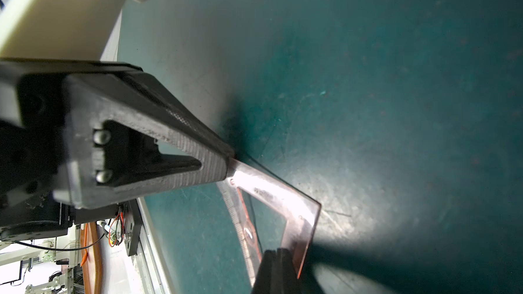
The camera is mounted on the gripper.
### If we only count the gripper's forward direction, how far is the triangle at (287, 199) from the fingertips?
17 millimetres.

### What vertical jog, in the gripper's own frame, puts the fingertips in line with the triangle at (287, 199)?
Up by 24 millimetres.

